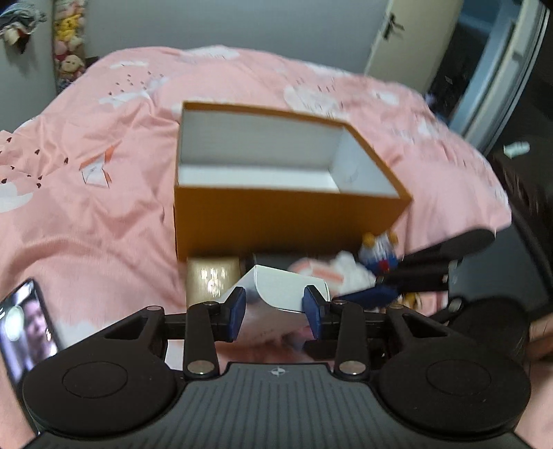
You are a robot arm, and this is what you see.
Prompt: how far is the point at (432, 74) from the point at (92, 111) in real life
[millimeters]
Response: around 2838 millimeters

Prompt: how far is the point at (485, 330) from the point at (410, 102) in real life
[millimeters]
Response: around 1266 millimeters

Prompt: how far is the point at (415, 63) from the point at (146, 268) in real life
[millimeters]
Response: around 2699 millimeters

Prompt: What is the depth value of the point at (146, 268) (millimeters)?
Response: around 263 millimeters

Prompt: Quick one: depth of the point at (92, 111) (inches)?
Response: around 17.4 inches

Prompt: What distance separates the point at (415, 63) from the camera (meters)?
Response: around 1.813 meters

